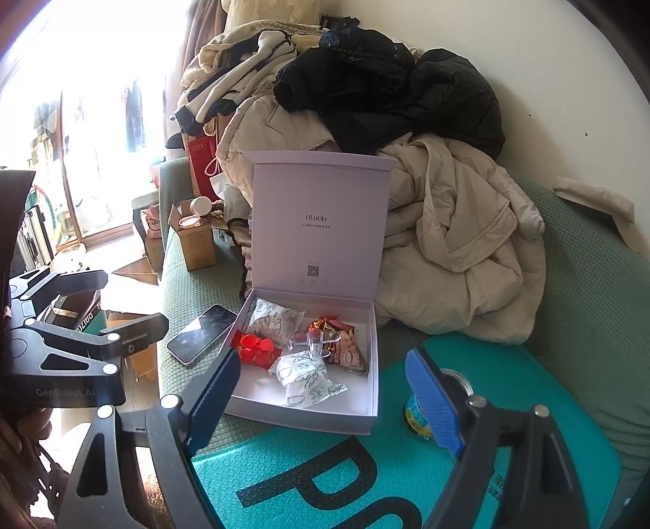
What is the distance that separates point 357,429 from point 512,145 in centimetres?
73.3

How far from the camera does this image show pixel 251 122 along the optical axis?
370mm

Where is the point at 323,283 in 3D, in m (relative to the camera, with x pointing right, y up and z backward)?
(0.002, -0.003, -0.430)

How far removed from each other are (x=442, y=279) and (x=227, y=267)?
0.485 meters

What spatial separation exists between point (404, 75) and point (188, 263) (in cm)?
70.1

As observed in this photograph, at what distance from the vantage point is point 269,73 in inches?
19.07

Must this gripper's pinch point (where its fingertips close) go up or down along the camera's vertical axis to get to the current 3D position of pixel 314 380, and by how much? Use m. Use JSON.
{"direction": "down", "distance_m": 0.090}

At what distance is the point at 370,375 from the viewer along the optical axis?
0.341m

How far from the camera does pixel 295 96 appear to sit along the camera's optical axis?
394 mm

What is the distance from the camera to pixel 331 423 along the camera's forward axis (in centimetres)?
27.5

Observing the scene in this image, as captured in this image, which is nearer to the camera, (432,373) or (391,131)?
(432,373)

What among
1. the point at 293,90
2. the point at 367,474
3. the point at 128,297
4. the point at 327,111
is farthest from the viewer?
the point at 128,297

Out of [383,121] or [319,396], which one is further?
[383,121]

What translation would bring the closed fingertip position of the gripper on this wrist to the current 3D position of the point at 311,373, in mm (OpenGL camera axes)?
(-15, -82, -179)

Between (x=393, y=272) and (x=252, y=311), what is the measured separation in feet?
0.861

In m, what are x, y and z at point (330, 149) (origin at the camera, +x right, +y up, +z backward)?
(0.016, 0.264, -0.449)

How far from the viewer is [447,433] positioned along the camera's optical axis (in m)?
0.068

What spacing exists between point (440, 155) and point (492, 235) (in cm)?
18.6

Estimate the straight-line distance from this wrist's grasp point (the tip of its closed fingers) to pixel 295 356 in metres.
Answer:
0.232

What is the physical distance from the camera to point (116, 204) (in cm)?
170.5

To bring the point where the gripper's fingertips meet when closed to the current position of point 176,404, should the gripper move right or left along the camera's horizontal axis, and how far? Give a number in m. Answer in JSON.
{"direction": "left", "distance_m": 0.051}

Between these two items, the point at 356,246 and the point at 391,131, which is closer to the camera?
the point at 356,246

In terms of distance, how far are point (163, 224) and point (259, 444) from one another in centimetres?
95.2

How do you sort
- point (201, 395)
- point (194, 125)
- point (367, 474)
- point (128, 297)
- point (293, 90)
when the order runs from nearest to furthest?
1. point (201, 395)
2. point (367, 474)
3. point (293, 90)
4. point (194, 125)
5. point (128, 297)

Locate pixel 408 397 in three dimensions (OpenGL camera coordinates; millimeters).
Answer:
(132, -177, -338)

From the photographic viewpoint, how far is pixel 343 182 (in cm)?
37.1

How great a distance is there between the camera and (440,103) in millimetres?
410
